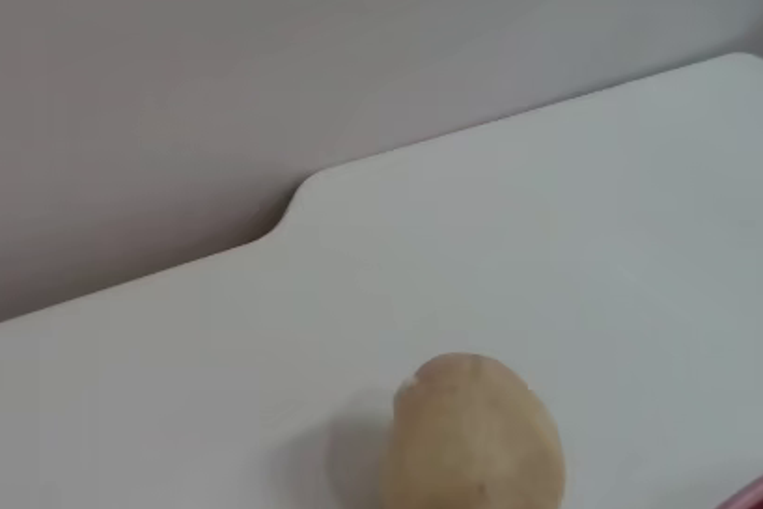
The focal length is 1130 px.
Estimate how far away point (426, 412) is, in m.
0.34
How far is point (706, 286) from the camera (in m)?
0.51
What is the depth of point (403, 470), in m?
0.34
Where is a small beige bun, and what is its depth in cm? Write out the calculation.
Location: (474, 453)
Opposite edges: (383, 453), (562, 453)
Size in the image = 562 - 383 = 179 px
Actual size ≈ 5.4 cm
Depth = focal length · actual size / size in the image = 1130 · 5.4 / 179 = 34.1 cm
